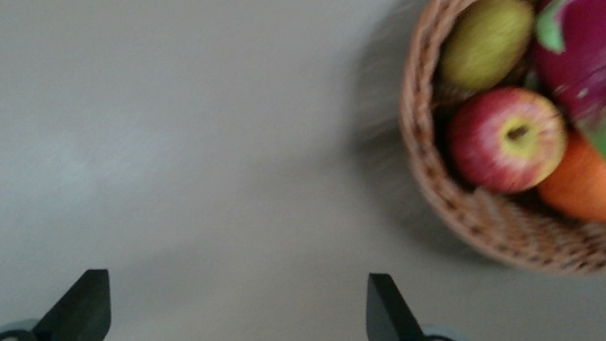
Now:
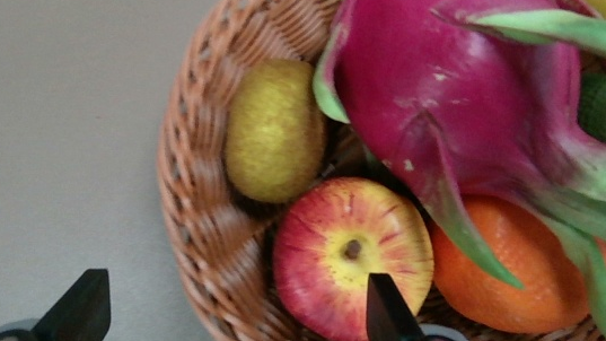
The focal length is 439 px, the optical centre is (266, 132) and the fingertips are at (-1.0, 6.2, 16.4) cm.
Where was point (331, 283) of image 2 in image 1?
[498, 148]
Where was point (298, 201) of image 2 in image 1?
[490, 93]
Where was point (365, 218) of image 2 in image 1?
[535, 117]
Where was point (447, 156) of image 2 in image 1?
out of view
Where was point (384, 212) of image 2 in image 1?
[549, 117]
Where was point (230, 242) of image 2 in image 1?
[429, 102]
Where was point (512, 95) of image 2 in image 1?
out of view
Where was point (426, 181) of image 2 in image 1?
[590, 105]
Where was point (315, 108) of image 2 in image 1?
[530, 37]
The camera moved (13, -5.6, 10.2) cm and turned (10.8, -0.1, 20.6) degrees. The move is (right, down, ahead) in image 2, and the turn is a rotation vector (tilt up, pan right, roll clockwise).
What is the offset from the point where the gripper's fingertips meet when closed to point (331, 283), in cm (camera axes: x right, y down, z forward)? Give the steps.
Match in image 1: (498, 148)
Lens distortion: small
Without the rotation = (498, 148) rotated by (-10.8, 0.1, -20.6) degrees = (506, 146)
Shift in x = 506 - 331 = 175 px
Pixels from centre = 506 - 266 = 240 px
Depth = (focal length × move right - pixels from centre × move ahead) / shift = (439 × 13 - 240 × 10.2) / 175 = (5707 - 2448) / 175 = 3259 / 175 = 18.6 cm
Right of the camera = (x - centre x) × depth / focal length = (331 - 266) × 18.6 / 439 = 2.8 cm
Down from the camera = (y - centre y) × depth / focal length = (283 - 132) × 18.6 / 439 = 6.4 cm
Offset = (right, down, depth) - fingertips = (2.8, 6.4, 18.6) - (-1.0, 6.2, 16.4) = (3.8, 0.2, 2.2) cm
If I closed now, would that point be between the fingertips? no
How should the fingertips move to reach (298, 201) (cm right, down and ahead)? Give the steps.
Match in image 1: (490, 93)
Lens distortion: small
Without the rotation = (490, 93) rotated by (-10.8, 0.1, -20.6) degrees = (474, 99)
Shift in x = 474 - 298 = 176 px
Pixels from centre = 474 - 266 = 208 px
Depth = (focal length × move right - pixels from centre × move ahead) / shift = (439 × 13 - 208 × 10.2) / 176 = (5707 - 2121.6) / 176 = 3585.4 / 176 = 20.4 cm
Right of the camera = (x - centre x) × depth / focal length = (298 - 266) × 20.4 / 439 = 1.5 cm
Down from the camera = (y - centre y) × depth / focal length = (201 - 132) × 20.4 / 439 = 3.2 cm
Offset = (right, down, depth) - fingertips = (1.5, 3.2, 20.4) - (-1.0, 6.2, 16.4) = (2.5, -3.0, 4.0) cm
If I closed now, would that point be between the fingertips? no
